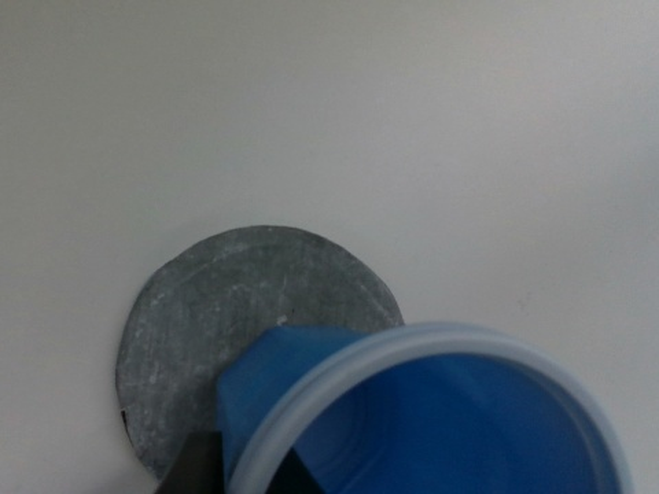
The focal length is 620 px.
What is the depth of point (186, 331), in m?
0.180
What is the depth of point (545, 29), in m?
0.196
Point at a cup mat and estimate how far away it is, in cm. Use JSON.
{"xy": [224, 309], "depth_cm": 18.1}
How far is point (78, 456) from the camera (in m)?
0.181
